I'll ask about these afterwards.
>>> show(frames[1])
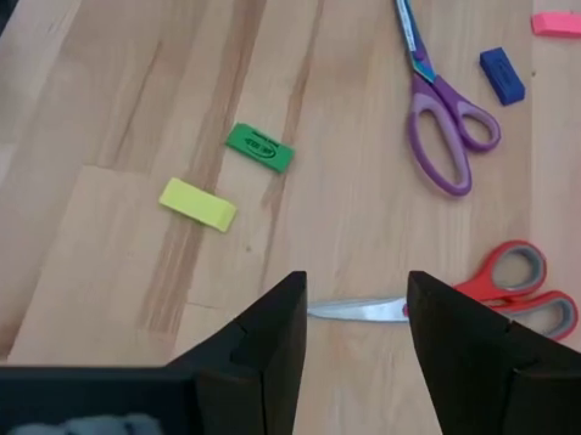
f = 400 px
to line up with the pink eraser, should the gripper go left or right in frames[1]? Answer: Right
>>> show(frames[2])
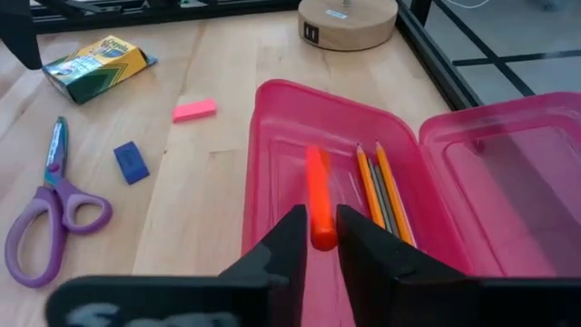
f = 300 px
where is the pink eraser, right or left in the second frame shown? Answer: Left
